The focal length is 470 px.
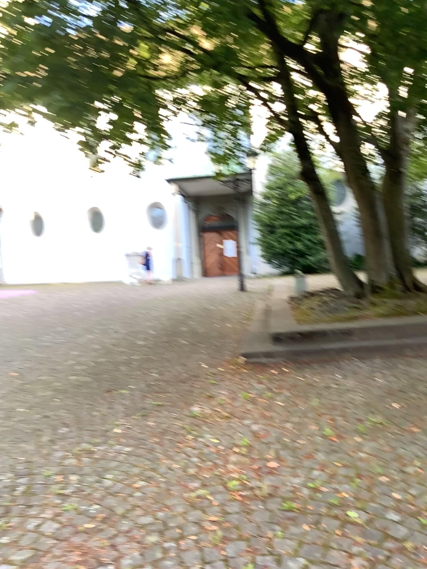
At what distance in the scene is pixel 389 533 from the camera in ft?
6.61

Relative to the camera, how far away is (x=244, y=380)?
4.58 metres

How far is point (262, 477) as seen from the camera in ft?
8.61

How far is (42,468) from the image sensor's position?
9.71ft

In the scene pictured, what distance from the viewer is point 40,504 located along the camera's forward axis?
2.54 m

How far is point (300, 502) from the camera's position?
234 centimetres

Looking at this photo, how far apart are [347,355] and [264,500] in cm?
283

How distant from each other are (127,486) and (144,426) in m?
0.88

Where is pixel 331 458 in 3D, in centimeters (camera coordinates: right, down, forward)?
(70, 106, 278)

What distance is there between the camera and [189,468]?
9.22 ft

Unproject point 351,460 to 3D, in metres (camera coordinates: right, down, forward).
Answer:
(0.80, 1.05, 2.72)

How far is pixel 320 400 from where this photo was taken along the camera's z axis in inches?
150

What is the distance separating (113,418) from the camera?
148 inches

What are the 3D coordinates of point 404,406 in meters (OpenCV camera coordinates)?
(1.42, 0.95, 3.49)
